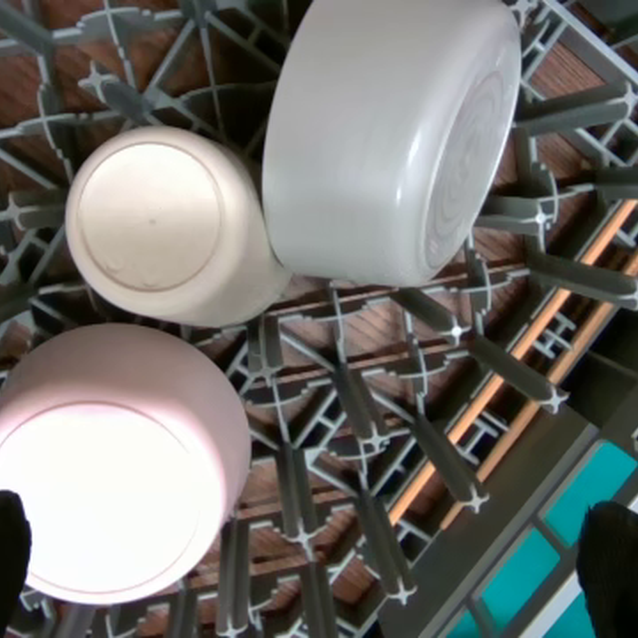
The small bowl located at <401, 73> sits 124 mm from the gripper's fingertips.
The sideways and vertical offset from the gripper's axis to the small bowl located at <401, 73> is 27 mm to the right and 63 mm up.
